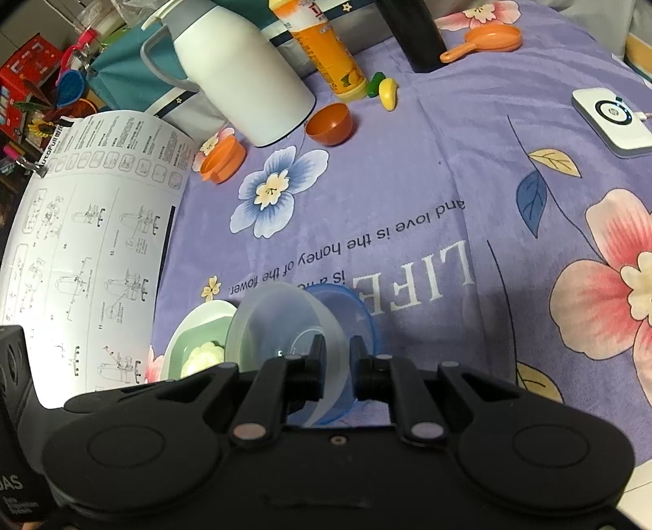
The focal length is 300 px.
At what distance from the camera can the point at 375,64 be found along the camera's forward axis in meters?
0.436

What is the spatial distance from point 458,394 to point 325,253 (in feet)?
0.785

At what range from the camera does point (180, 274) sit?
44.7 cm

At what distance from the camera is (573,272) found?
0.168 meters

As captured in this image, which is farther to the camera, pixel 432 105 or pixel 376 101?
pixel 376 101

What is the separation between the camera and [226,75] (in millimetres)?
363

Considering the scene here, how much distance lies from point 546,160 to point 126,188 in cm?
67.5

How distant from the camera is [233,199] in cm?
45.8

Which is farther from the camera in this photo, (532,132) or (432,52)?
(432,52)

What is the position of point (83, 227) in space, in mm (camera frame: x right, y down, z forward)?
(-483, -80, 422)

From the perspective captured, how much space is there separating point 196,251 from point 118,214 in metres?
0.212

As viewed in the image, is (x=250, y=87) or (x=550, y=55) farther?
(x=250, y=87)

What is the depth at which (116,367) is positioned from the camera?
0.401 metres

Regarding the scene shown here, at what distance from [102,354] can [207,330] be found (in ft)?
0.891

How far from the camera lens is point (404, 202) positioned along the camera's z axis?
28.0 centimetres

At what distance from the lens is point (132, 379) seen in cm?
41.4

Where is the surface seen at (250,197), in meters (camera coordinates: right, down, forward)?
(-0.130, -0.108, 0.433)

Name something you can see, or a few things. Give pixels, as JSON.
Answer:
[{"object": "blue bowl", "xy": [355, 310]}]
